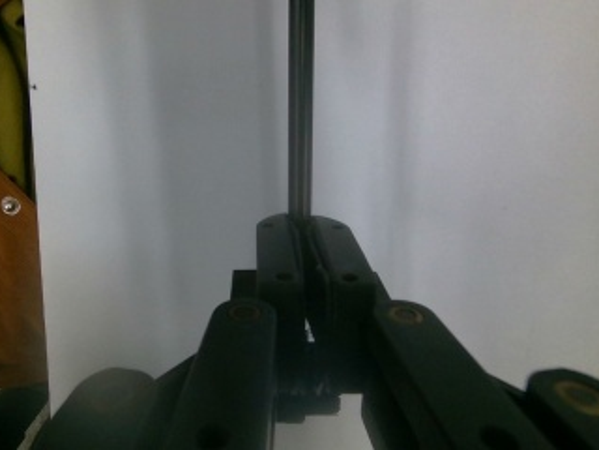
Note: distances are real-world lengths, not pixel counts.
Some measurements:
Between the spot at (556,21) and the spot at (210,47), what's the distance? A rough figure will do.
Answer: About 12 centimetres
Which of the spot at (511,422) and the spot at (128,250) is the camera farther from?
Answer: The spot at (128,250)
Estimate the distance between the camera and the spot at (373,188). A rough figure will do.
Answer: About 15 centimetres
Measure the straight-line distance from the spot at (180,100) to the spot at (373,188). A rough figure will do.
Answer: About 8 centimetres
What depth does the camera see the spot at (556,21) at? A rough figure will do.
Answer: About 14 centimetres
